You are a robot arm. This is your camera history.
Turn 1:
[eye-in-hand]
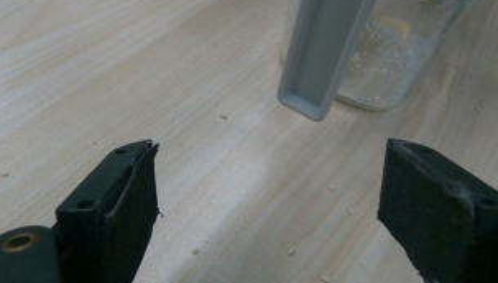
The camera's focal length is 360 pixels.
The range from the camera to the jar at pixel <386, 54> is 15.2 cm.
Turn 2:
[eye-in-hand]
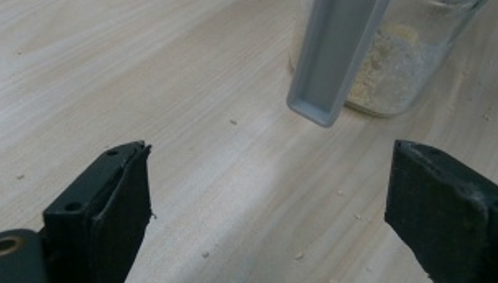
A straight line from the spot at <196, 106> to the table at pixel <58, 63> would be 8.2 cm long.
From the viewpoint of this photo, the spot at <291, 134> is 17.3 cm away.
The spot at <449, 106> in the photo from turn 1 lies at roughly 18.9 cm from the camera.
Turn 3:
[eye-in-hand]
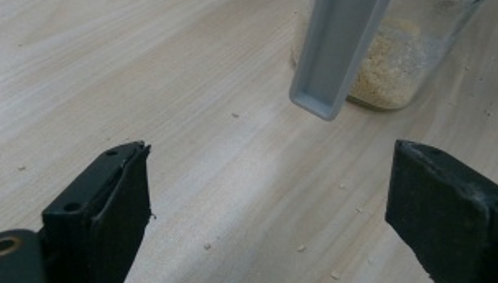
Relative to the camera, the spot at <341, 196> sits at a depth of 15.4 cm.
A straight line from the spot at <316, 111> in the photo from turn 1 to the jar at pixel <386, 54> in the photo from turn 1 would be 4.2 cm long.
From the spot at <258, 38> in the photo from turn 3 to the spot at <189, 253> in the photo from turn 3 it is 13.1 cm.
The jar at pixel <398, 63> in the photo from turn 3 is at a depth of 15.9 cm.
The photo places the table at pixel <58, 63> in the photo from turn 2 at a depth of 19.1 cm.
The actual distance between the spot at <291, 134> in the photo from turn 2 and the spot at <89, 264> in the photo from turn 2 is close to 12.2 cm.
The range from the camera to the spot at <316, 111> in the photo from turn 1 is 14.2 cm.
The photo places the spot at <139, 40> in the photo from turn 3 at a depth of 20.2 cm.
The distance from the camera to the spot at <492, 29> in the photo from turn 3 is 23.5 cm.
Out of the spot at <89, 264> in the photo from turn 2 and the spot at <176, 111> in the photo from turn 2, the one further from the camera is the spot at <176, 111> in the photo from turn 2.
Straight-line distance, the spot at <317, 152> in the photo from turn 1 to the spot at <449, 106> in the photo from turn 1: 8.1 cm.
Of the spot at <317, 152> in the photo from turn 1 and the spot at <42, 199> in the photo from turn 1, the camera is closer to the spot at <42, 199> in the photo from turn 1.
